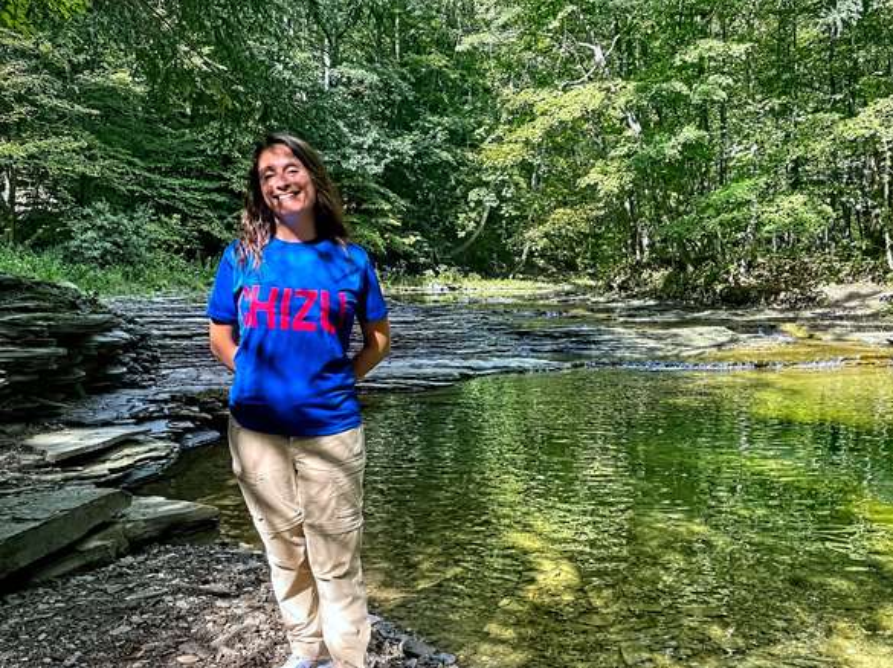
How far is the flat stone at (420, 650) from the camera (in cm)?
321.8
